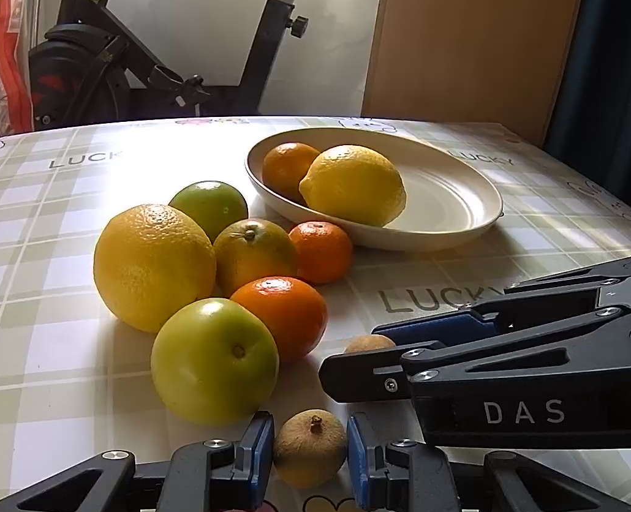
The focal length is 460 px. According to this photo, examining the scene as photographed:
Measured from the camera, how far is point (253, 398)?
0.481 feet

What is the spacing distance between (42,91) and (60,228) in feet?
3.644

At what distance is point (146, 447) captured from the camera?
0.495 ft

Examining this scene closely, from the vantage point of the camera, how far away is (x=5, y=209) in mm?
289

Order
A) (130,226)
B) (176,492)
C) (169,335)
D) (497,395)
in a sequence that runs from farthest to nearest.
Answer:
(130,226), (169,335), (497,395), (176,492)

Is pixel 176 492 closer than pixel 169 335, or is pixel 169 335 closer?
pixel 176 492

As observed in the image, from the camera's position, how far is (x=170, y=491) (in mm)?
74

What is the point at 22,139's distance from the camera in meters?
0.417

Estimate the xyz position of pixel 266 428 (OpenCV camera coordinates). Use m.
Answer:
(-0.014, 0.048, 0.121)

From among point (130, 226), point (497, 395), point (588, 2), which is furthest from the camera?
point (588, 2)

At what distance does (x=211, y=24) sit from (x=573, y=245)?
1.270 meters

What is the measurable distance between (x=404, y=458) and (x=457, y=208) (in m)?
0.280

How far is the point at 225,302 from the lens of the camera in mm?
155

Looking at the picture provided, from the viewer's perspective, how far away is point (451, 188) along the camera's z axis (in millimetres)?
374

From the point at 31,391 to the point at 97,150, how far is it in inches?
11.55

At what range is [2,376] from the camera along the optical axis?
0.165 metres

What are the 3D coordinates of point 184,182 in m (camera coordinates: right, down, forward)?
(-0.101, -0.059, 0.345)

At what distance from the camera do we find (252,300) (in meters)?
0.183

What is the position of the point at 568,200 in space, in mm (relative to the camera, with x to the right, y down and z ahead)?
(267, -66, 433)

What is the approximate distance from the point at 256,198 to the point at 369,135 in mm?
139

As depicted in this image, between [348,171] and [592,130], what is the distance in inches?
22.14

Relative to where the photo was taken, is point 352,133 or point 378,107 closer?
point 352,133

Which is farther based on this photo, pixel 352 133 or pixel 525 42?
pixel 525 42
